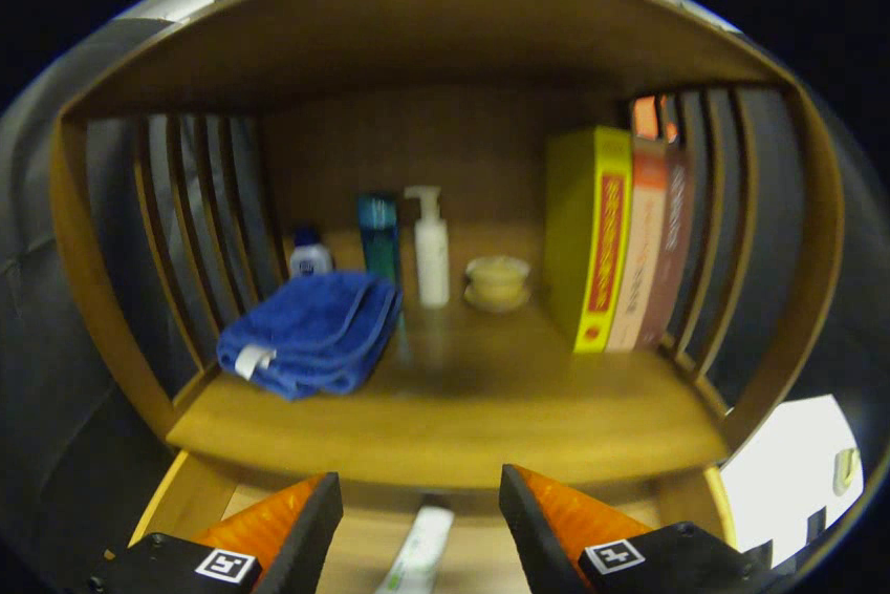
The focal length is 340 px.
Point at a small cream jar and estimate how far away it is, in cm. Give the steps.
Position in the image: (497, 281)
Endpoints: (464, 284), (528, 284)
Size in pixels = 528 - 464 = 64 px
Physical size ≈ 8.5 cm
Depth = focal length × physical size / size in pixels = 340 × 8.5 / 64 = 45.2 cm
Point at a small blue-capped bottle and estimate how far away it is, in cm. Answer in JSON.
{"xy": [309, 254], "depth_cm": 47.7}
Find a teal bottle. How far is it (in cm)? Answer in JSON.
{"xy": [378, 235], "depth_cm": 42.2}
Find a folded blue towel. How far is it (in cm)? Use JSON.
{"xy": [312, 333], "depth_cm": 32.6}
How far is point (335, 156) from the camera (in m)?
0.416
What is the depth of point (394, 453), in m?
0.262
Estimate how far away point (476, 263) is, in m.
0.457
